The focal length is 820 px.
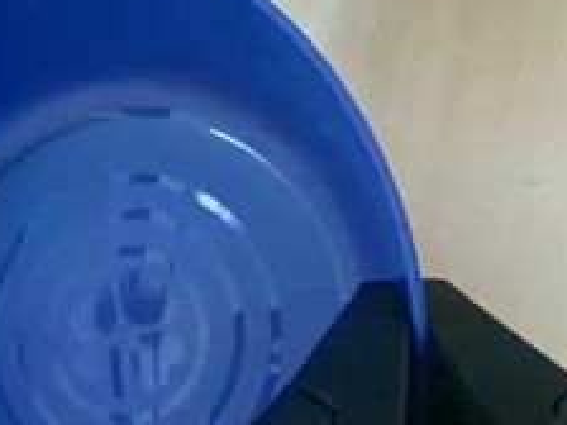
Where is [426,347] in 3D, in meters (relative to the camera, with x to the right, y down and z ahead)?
(0.015, 0.014, 0.088)

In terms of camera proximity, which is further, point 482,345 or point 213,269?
point 213,269

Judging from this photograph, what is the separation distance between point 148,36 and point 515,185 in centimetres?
9.8

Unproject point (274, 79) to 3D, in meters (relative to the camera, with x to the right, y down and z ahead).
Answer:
(-0.001, -0.022, 0.134)

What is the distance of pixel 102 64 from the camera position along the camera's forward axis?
0.489 ft

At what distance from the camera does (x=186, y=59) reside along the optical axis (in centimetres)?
14.4

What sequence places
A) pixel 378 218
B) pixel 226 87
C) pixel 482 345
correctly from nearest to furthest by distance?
1. pixel 482 345
2. pixel 378 218
3. pixel 226 87

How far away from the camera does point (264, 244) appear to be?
0.151m

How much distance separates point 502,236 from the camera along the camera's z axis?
0.628ft

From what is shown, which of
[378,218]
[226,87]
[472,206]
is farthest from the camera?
[472,206]

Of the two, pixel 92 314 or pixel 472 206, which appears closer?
pixel 92 314

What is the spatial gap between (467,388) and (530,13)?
0.154m

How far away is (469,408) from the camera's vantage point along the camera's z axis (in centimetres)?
7.5

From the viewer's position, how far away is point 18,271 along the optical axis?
0.160 m

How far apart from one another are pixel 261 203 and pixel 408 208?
64 millimetres

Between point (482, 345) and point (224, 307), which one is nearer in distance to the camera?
point (482, 345)

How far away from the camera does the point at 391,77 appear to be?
219 mm

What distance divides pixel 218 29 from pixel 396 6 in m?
0.104

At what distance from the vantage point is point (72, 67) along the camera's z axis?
0.149 meters

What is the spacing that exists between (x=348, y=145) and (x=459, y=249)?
0.275 ft

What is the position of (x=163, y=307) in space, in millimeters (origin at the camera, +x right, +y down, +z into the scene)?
(-22, 17, 154)

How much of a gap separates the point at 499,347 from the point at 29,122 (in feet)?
0.349

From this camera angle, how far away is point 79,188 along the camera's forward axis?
15.9 cm
